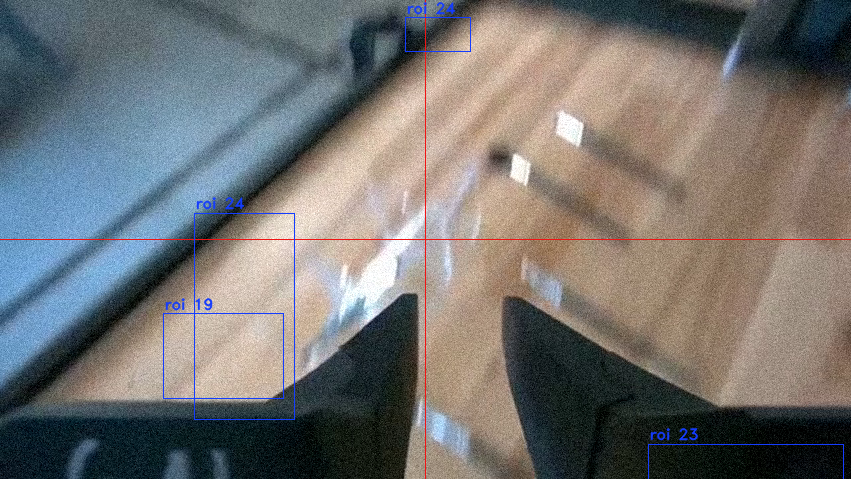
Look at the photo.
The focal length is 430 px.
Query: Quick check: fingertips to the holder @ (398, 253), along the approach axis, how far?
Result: About 24.5 cm, forward only.
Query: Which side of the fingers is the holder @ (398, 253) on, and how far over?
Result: Should be 3.7 cm left.
